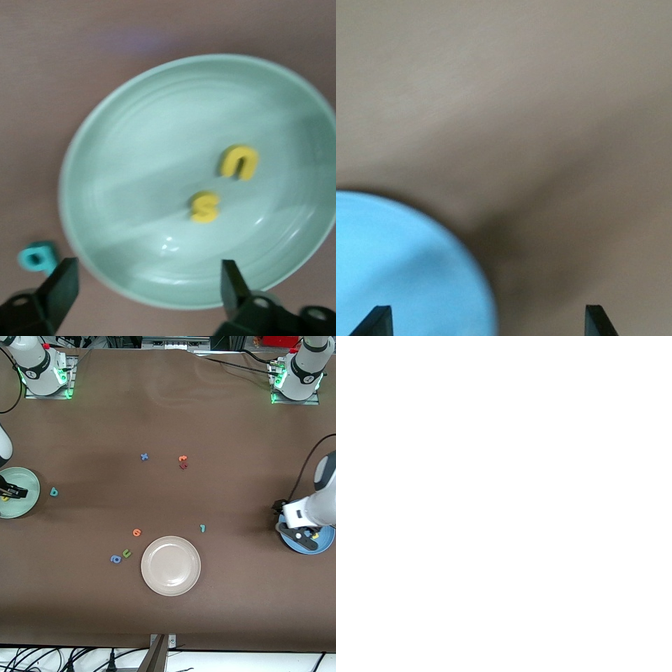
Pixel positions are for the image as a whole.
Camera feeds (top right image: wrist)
The blue plate at pixel x=372, y=261 is positioned to the gripper's left.
